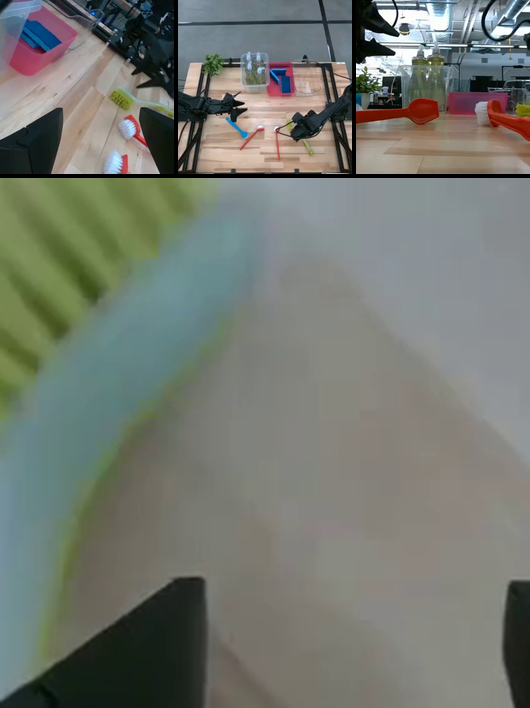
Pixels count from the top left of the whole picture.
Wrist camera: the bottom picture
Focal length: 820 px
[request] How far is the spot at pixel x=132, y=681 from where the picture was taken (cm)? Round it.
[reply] I'd say 7 centimetres.
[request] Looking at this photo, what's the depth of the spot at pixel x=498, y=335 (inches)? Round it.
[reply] Roughly 8 inches from the viewpoint.
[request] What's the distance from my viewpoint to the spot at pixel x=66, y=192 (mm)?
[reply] Maybe 149 millimetres.
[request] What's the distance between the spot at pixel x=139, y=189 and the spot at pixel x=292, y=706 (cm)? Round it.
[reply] Roughly 12 centimetres in a straight line.
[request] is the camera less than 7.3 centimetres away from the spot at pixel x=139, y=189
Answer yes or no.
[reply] No
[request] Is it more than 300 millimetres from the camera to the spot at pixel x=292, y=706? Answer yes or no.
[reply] No
